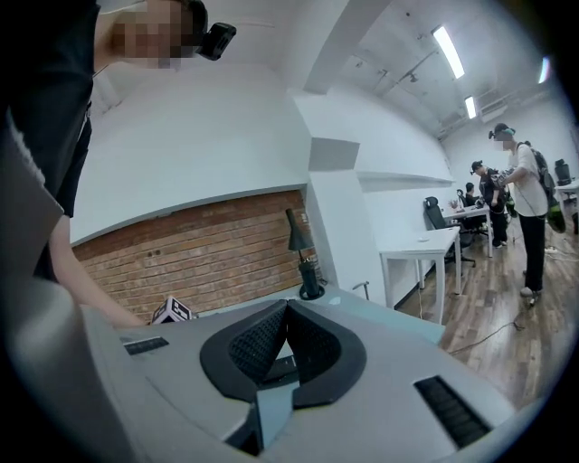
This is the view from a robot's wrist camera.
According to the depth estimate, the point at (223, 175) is 720 millimeters from the camera.
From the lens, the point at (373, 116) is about 1287 millimeters away.
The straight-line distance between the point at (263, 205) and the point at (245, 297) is 606 millimeters.
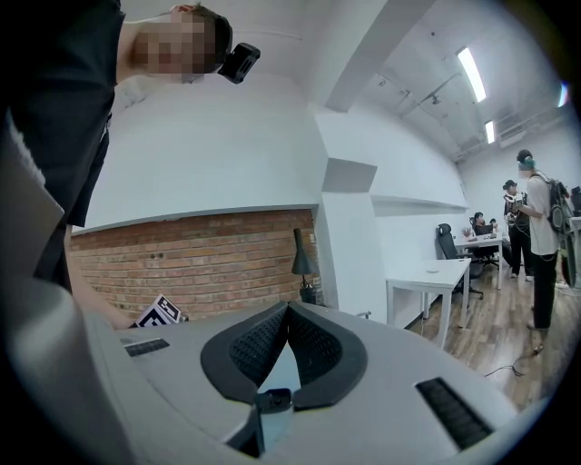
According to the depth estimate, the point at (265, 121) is 867 millimeters from the camera.
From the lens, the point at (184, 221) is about 749 millimeters away.
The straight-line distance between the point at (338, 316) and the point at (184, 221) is 983 millimeters.
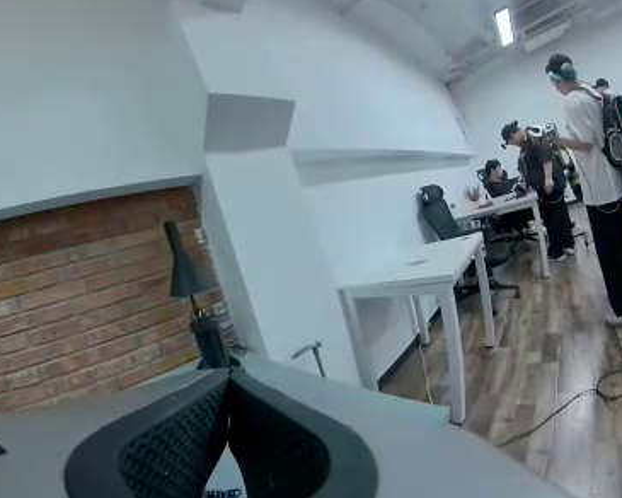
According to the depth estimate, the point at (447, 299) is 1050 millimeters from the camera.
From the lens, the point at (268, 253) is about 910 millimeters away.
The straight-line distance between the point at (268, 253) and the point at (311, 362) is 442 millimeters.
